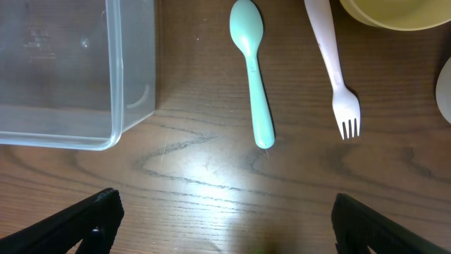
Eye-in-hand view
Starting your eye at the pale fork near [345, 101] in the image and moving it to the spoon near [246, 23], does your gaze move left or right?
Left
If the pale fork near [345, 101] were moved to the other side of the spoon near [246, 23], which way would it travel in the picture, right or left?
Left
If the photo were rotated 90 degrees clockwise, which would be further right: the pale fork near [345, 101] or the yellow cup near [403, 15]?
The yellow cup
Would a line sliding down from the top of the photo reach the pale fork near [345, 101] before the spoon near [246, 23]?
No
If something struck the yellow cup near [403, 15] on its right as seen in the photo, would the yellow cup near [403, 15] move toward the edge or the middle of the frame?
The middle
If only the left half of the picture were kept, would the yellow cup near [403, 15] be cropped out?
Yes
